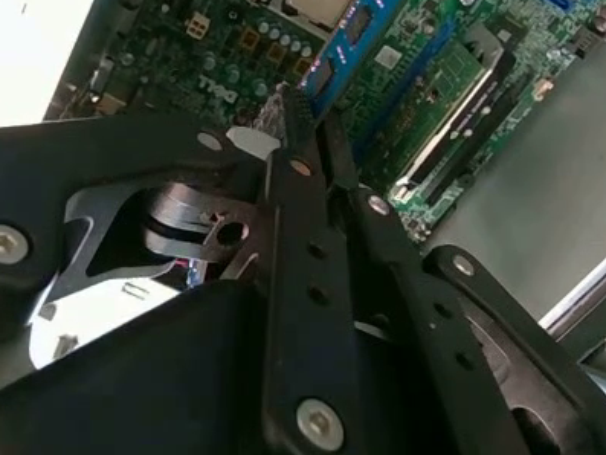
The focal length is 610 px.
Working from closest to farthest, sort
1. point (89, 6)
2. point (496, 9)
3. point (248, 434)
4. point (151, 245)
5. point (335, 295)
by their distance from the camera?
point (248, 434) → point (335, 295) → point (151, 245) → point (89, 6) → point (496, 9)

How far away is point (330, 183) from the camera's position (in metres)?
0.133

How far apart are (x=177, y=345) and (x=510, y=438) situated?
0.145 feet

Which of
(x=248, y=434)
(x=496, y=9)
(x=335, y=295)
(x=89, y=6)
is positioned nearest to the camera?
(x=248, y=434)

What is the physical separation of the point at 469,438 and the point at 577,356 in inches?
9.48

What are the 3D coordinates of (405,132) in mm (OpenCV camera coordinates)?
(57, -54, 341)

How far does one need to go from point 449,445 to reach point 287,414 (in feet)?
0.073

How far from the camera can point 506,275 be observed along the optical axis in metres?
0.356

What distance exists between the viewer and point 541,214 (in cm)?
35.1

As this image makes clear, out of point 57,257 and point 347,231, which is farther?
point 347,231

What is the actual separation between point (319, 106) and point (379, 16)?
28 millimetres

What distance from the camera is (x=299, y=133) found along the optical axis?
0.140 metres

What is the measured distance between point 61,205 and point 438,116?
10.25 inches

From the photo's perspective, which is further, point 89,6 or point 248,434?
point 89,6

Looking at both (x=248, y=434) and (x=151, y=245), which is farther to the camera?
(x=151, y=245)

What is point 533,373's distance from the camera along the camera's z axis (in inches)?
4.27

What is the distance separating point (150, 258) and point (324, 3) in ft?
0.863

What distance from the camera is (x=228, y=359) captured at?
0.080 metres

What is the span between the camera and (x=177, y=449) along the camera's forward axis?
0.066m

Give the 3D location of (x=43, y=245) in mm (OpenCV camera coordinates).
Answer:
(-34, 2, 77)

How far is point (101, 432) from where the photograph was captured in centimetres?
6.3

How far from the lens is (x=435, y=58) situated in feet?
1.135

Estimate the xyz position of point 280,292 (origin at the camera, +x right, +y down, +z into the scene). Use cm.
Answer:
(-0.3, 0.9, 8.5)
